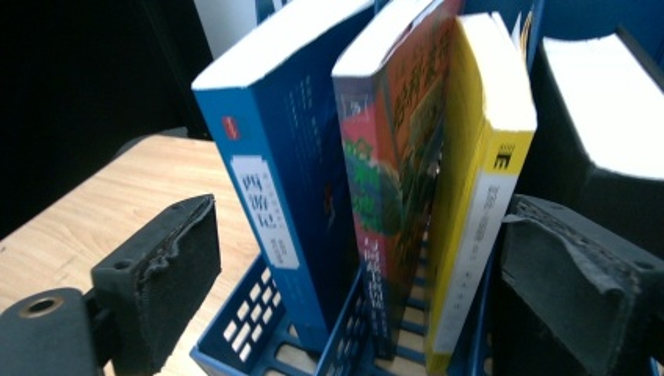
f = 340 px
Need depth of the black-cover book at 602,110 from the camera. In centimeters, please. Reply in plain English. The black-cover book at 602,110 sits about 14.1 cm away.
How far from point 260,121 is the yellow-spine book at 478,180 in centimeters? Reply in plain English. Roughly 9.2 cm.
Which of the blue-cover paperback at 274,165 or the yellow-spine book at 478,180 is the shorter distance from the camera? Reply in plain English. Going with the yellow-spine book.
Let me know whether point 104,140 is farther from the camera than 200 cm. No
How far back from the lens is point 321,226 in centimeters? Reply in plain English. Looks like 22.3 cm.
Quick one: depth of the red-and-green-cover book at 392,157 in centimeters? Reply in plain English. Roughly 16.7 cm.
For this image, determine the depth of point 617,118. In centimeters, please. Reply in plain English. About 13.5 cm.
